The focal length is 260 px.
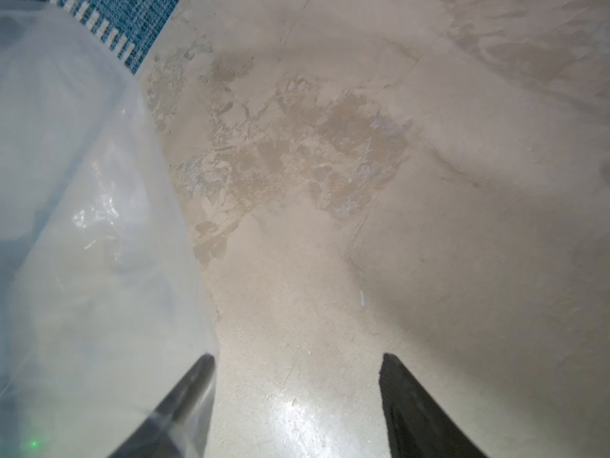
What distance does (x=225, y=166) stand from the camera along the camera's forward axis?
24.5 cm

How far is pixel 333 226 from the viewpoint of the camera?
180 mm

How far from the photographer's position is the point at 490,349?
12.9 centimetres

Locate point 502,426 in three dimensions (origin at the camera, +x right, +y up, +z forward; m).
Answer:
(0.090, -0.084, 0.120)

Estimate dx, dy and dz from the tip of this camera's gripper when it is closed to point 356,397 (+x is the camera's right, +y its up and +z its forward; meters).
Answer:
(0.033, -0.041, 0.055)

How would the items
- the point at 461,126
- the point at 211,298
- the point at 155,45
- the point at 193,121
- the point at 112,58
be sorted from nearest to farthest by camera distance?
the point at 461,126 < the point at 211,298 < the point at 193,121 < the point at 155,45 < the point at 112,58

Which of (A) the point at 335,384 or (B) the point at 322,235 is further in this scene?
(B) the point at 322,235

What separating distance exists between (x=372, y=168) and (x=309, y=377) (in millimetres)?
135

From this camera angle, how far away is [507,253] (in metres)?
0.134

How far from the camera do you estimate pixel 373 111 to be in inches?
7.38

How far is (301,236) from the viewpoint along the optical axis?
0.624 ft

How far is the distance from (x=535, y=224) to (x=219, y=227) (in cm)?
21.6

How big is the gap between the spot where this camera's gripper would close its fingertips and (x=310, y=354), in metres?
0.077

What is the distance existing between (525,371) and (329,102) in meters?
0.196

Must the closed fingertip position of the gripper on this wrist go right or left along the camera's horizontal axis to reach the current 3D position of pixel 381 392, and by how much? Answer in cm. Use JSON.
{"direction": "right", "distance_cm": 3.2}

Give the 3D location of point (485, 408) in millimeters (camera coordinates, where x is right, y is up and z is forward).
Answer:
(85, -79, 124)

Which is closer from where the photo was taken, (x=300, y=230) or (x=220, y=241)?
(x=300, y=230)

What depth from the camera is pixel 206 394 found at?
85 millimetres

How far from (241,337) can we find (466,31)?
25.1 centimetres

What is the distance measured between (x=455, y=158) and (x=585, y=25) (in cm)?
9.0

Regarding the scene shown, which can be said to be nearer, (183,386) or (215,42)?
(183,386)

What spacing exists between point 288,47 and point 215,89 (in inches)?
3.63

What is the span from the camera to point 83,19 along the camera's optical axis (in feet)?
1.207

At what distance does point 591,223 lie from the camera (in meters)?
0.123

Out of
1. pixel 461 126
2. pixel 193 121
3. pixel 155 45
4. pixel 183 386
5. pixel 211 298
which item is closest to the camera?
pixel 183 386

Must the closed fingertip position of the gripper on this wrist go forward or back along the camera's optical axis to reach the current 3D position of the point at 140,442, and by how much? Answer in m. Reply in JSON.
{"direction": "back", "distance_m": 0.036}

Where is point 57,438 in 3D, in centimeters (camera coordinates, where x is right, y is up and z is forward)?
(-25.7, -20.3, 26.2)
